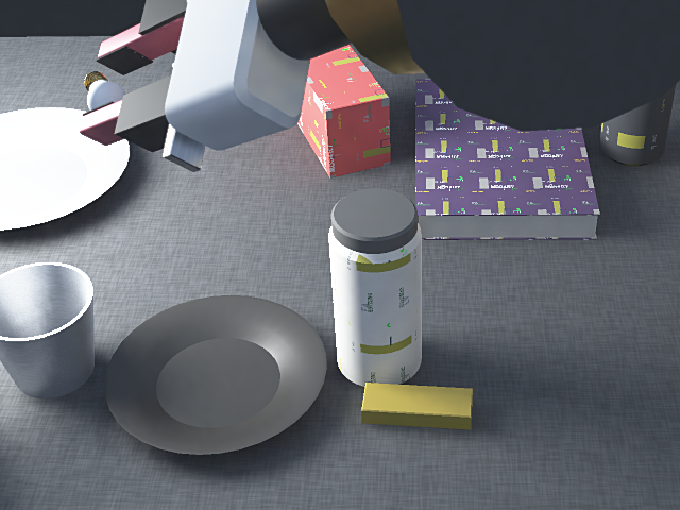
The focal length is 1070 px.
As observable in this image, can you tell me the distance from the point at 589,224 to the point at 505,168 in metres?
0.102

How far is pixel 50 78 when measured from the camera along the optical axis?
125.0cm

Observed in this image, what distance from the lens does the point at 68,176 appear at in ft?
3.560

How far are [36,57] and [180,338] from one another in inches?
21.76

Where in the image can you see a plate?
(216, 374)

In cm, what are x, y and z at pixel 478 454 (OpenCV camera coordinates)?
(10.2, 14.7, 78.8)

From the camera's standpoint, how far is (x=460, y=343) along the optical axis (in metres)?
0.878

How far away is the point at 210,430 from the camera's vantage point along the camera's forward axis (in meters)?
0.811

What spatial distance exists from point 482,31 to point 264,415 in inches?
20.90

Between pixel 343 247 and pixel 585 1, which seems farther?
pixel 343 247

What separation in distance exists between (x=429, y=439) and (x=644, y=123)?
16.18 inches

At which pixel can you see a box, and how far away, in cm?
(345, 114), 102.8 cm

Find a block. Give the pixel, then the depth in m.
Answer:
[417,406], 0.807 m

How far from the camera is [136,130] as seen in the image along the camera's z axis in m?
0.503

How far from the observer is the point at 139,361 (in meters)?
0.864

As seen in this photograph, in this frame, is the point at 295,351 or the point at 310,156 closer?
the point at 295,351

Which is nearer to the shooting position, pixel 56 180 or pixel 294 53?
pixel 294 53

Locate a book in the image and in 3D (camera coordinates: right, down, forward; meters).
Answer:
(497, 176), at (0.149, -0.074, 1.007)

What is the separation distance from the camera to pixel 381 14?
1.248ft

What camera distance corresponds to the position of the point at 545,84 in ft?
1.135

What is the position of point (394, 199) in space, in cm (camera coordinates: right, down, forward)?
(4.0, -4.1, 78.0)
